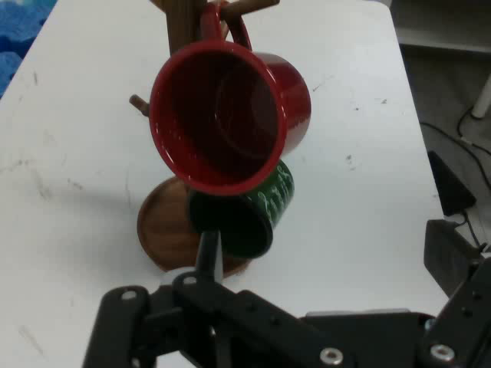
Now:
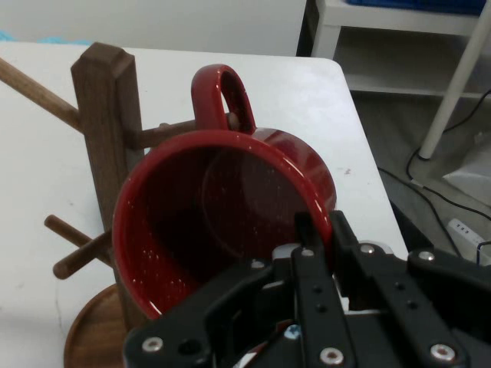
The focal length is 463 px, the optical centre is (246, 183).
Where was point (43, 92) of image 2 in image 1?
out of view
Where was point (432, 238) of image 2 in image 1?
[475, 193]
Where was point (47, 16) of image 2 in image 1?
out of view
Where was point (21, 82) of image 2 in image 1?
out of view
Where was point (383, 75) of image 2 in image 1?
[440, 30]
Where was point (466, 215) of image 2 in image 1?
out of view
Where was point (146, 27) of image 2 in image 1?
out of view
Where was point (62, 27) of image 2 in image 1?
out of view
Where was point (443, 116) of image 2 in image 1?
out of view
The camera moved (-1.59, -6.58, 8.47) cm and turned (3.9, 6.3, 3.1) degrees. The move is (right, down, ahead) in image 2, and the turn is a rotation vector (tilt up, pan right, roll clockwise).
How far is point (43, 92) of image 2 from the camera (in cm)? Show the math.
Same point in image 1: out of view, so can't triangulate
Depth by eye ~ 22.3 cm
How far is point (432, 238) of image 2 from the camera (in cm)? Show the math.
Same point in image 1: (475, 193)
Lens distortion: small
With the camera's turn undone = (475, 193) rotated by (-3.9, -6.3, -3.1) degrees = (416, 213)
Parallax in y = 213 - 238 = -25 px
Pixels from centre = 213 - 183 = 30 px
Depth = (focal length * move down - pixels from centre * move ahead) / parallax = (463 * (-6.58) - 30 * 8.47) / (-25) = (-3046.54 - 254.1) / (-25) = -3300.64 / (-25) = 132.0 cm
